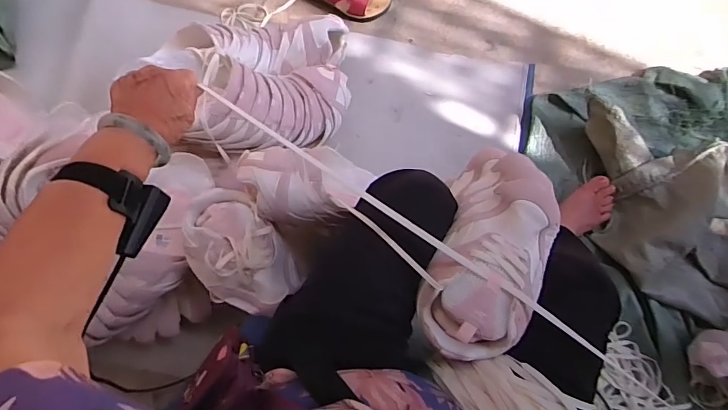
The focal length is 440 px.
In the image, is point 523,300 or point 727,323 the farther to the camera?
point 727,323

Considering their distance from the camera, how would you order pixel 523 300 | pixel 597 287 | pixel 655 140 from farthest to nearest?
pixel 655 140
pixel 597 287
pixel 523 300

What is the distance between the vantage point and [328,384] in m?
0.418

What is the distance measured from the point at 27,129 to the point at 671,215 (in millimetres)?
1295

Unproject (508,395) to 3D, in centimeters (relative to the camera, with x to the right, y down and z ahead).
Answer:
(15.2, 20.0, 46.7)

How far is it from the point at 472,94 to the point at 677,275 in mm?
546

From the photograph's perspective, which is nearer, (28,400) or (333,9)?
(28,400)

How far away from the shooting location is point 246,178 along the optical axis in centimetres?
64.3

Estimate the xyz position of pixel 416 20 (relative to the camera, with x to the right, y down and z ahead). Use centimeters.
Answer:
(12.7, -44.7, 107.5)

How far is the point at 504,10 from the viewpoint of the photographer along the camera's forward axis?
1108mm

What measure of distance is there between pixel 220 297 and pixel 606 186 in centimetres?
75.3

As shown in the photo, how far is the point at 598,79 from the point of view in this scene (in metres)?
1.014

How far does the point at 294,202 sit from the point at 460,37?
2.177 ft

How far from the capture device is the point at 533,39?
1052 millimetres

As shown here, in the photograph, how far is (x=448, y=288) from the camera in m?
0.480

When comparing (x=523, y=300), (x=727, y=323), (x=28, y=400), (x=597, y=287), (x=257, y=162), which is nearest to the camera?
(x=28, y=400)

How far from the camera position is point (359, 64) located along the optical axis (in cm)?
100.3

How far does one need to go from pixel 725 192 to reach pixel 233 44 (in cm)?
93.0

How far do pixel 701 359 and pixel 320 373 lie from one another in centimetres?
66.9

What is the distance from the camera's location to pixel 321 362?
0.439m

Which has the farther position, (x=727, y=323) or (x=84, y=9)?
(x=84, y=9)

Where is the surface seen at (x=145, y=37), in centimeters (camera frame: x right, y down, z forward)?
(-50.0, -38.2, 101.5)

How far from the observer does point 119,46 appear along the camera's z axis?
101.5cm
